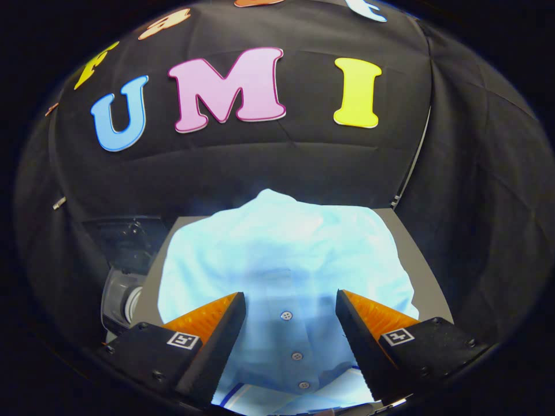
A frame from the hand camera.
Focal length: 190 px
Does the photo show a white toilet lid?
No
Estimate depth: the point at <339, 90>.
About 45.5 centimeters
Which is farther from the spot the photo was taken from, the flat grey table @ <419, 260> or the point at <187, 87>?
The point at <187, 87>
